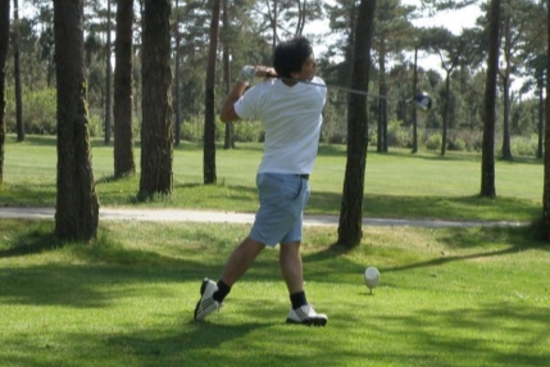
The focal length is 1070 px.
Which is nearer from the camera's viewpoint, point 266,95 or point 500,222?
point 266,95

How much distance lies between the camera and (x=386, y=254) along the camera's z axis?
63.6 feet

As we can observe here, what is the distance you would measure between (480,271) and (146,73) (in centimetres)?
1017

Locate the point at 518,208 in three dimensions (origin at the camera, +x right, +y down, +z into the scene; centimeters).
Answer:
(704, 72, 3094)

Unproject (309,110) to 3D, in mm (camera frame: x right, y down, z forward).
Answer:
(257, -537, 7935)

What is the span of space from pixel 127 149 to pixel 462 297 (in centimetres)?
1905

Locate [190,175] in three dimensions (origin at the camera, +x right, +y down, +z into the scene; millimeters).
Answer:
(-3119, -309, 39569)

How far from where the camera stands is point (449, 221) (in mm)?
26127

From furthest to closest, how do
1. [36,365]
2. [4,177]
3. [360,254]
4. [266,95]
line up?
[4,177] → [360,254] → [266,95] → [36,365]

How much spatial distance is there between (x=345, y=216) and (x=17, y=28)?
55.2 meters

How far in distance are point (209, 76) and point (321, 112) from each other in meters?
24.1

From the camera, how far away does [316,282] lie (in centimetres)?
1346

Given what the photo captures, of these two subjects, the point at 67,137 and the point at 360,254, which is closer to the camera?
the point at 67,137

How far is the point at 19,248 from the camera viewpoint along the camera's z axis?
52.0 ft

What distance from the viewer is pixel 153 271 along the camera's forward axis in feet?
47.5

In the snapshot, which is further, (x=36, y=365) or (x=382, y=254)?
(x=382, y=254)

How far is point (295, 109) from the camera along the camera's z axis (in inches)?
311

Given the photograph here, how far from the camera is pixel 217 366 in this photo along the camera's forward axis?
21.5 feet

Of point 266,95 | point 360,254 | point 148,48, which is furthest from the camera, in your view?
point 148,48

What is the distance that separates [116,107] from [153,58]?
516cm

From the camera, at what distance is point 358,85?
18259 millimetres

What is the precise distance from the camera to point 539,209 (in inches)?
1216

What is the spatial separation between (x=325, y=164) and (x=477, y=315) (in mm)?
50938
